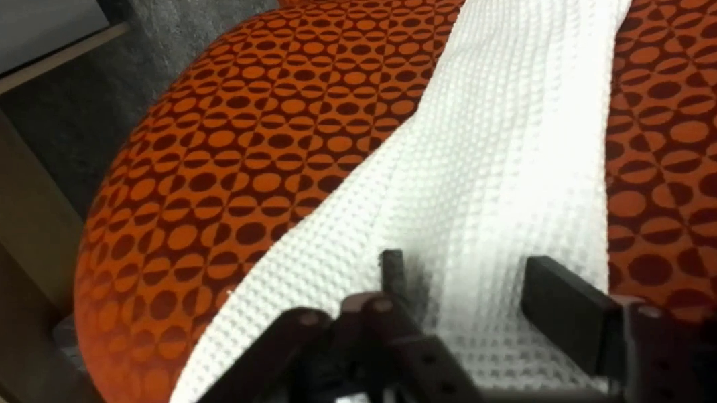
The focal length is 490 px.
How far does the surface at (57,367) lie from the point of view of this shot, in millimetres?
1227 millimetres

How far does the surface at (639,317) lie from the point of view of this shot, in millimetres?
113 millimetres

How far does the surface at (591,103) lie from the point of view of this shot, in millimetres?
196 millimetres

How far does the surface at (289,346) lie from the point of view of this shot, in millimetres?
107 millimetres

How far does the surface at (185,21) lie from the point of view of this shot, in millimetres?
1130 millimetres

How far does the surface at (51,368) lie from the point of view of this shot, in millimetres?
1203 millimetres

